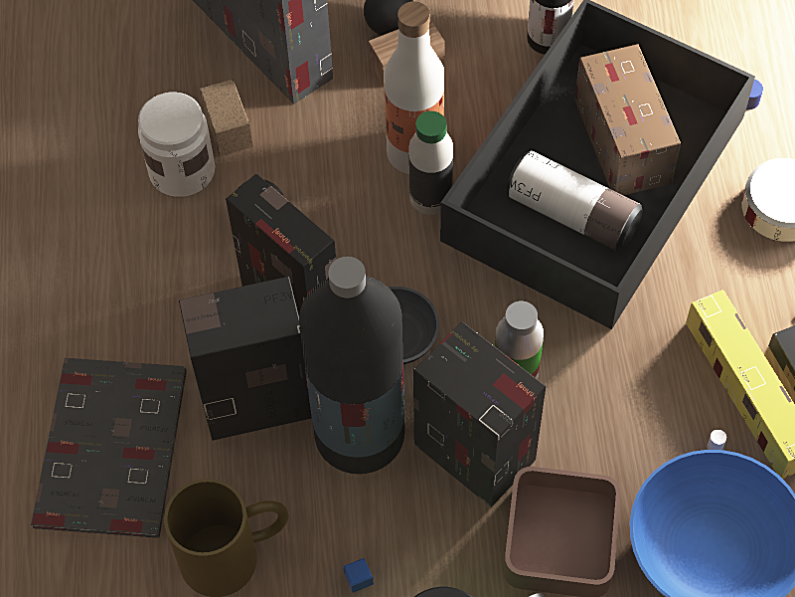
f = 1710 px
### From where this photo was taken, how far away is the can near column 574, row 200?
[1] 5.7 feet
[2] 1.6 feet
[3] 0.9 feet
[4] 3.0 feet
[1] 5.7 feet

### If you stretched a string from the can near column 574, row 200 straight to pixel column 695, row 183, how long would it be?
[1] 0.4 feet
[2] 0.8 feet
[1] 0.4 feet

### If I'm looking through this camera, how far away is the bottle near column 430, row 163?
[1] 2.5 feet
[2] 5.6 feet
[2] 5.6 feet

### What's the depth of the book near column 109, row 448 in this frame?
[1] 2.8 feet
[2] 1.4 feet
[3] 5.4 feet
[3] 5.4 feet

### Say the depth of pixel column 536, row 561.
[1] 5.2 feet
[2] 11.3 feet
[1] 5.2 feet

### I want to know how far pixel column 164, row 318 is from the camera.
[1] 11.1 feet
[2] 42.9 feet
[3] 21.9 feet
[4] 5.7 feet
[4] 5.7 feet

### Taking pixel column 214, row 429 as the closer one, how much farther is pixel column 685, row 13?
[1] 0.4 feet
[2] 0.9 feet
[2] 0.9 feet

